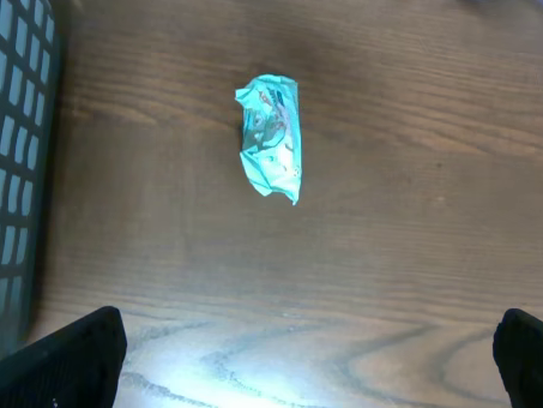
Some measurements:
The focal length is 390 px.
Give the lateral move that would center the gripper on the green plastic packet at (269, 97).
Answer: 3.5 centimetres to the left.
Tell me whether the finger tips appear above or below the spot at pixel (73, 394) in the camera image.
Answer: In the camera image, the finger tips are above the spot at pixel (73, 394).
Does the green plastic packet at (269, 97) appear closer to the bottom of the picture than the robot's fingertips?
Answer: No.
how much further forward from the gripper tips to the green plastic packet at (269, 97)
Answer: The green plastic packet at (269, 97) is 28.1 centimetres ahead.
